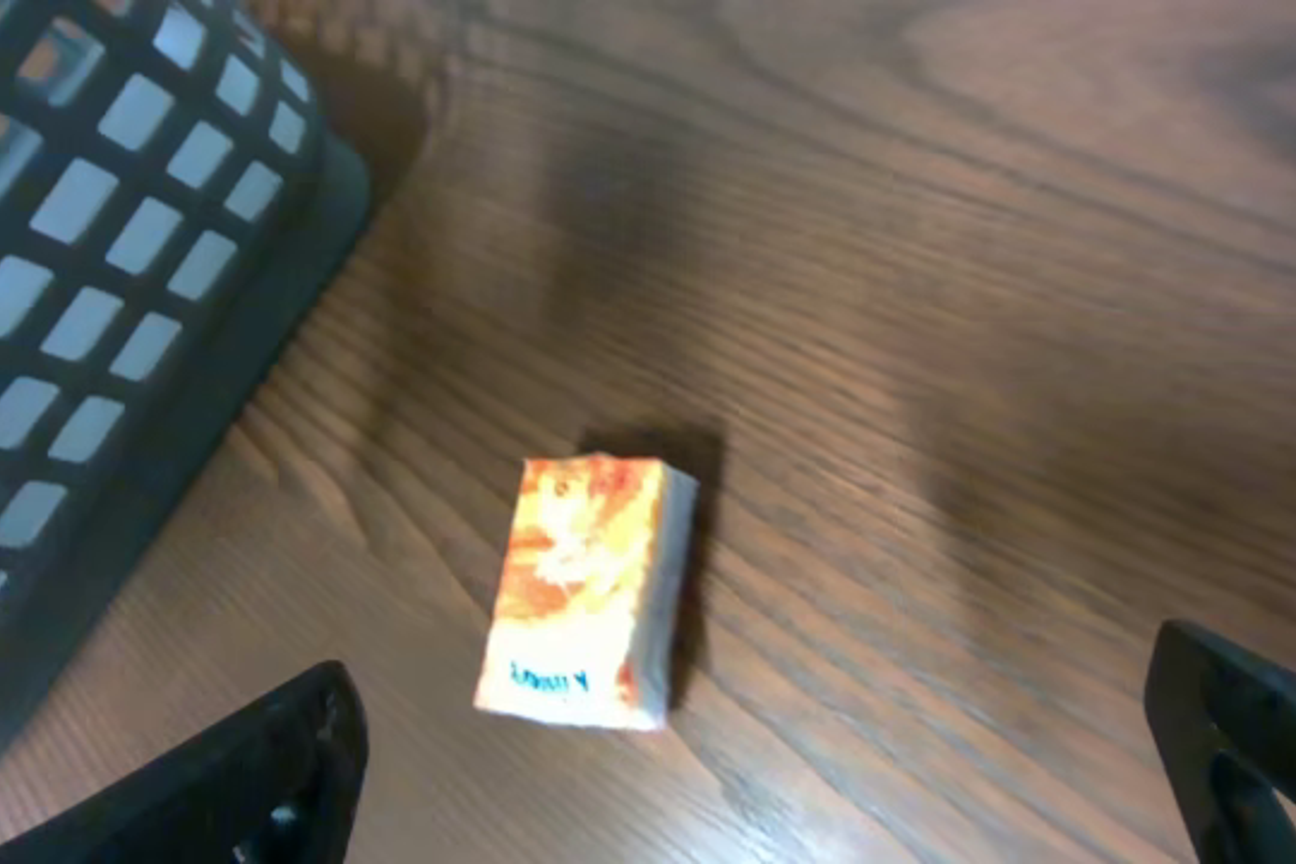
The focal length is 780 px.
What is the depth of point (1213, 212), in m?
0.214
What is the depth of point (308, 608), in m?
0.287
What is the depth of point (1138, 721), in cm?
9.2
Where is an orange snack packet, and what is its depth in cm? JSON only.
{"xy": [577, 658], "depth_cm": 20.4}
